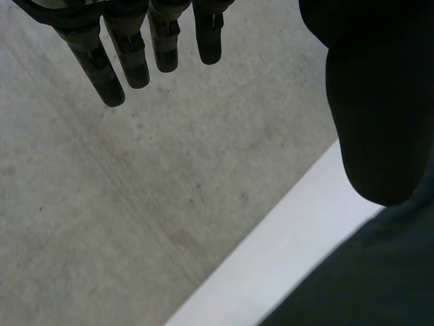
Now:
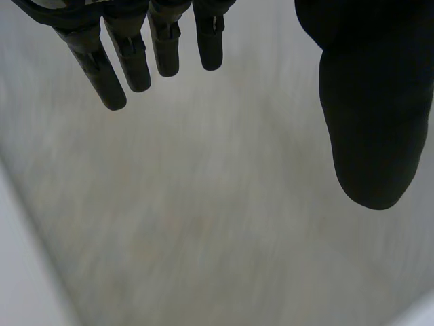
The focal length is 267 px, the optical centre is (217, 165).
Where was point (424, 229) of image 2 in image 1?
[226, 183]
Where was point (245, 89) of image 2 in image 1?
[11, 36]
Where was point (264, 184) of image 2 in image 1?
[41, 149]
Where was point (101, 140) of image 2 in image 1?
out of view
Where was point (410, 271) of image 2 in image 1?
[215, 224]
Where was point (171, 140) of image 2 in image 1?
out of view
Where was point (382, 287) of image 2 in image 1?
[188, 245]
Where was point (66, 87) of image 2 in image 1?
out of view
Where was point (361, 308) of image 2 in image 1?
[167, 270]
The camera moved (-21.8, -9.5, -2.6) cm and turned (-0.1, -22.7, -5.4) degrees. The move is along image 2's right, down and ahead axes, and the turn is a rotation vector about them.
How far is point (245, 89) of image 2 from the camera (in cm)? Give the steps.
In image 1: (11, 36)
Lens distortion: small
Without the rotation = (11, 36) rotated by (0.1, 22.7, 5.4) degrees = (155, 47)
Parallax in x = 155 - 245 = -90 px
Pixels from centre = 155 - 217 = -62 px
Depth = (focal length * move right - pixels from centre * move ahead) / parallax = (267 * (-21.8) - (-62) * (-2.6)) / (-90) = (-5820.6 - 161.2) / (-90) = -5981.8 / (-90) = 66.5 cm
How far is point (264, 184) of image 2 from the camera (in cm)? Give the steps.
In image 1: (41, 149)
Lens distortion: small
Without the rotation = (41, 149) rotated by (0.1, 22.7, 5.4) degrees = (168, 141)
Parallax in x = 168 - 264 = -96 px
Pixels from centre = 168 - 217 = -49 px
Depth = (focal length * move right - pixels from centre * move ahead) / parallax = (267 * (-21.8) - (-49) * (-2.6)) / (-96) = (-5820.6 - 127.4) / (-96) = -5948 / (-96) = 62.0 cm
